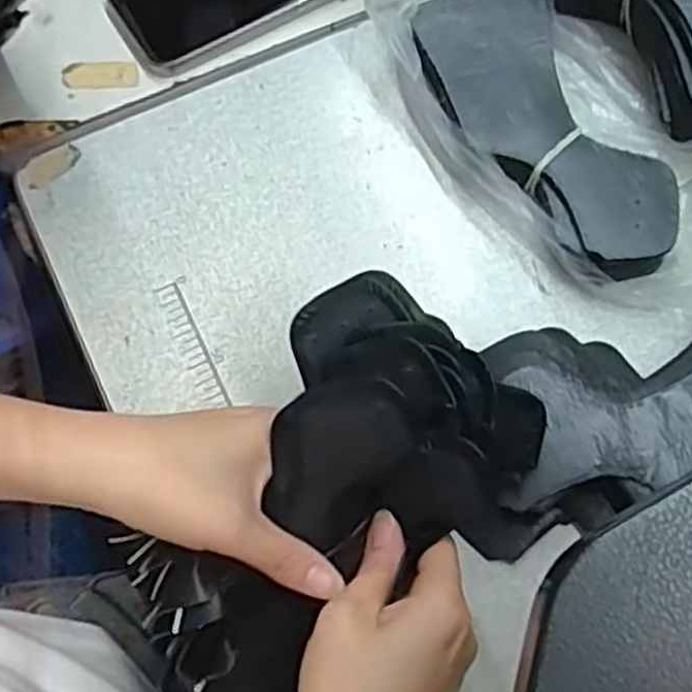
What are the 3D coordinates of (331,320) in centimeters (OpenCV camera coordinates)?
(-0.6, -1.1, 34.0)

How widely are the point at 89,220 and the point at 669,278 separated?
1.078ft

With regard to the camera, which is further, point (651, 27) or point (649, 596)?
point (651, 27)

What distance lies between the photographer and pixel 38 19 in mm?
510

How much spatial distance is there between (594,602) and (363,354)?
0.146 m

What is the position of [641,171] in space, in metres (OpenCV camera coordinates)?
(0.162, -0.096, 0.411)

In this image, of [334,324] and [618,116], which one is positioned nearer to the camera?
[334,324]

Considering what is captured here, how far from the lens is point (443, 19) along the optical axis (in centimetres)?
45.3

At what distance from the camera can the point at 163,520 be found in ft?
1.030

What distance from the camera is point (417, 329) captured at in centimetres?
32.3

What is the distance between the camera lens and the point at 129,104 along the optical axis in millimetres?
496

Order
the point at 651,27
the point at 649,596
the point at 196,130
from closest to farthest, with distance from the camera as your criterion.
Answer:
the point at 649,596, the point at 651,27, the point at 196,130

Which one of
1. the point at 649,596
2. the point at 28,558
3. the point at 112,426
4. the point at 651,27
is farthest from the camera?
the point at 28,558

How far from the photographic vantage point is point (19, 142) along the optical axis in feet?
1.610

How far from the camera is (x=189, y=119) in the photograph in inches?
18.91

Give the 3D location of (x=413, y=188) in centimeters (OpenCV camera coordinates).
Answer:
(4.0, -9.3, 45.5)

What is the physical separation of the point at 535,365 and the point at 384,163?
6.36 inches

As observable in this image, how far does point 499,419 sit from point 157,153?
26.2 centimetres

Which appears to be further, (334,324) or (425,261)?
(425,261)

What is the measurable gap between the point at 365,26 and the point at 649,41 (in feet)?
0.582

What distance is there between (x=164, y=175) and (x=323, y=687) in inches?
11.75

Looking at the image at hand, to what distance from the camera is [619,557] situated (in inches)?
8.18

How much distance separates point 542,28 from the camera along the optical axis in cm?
45.0
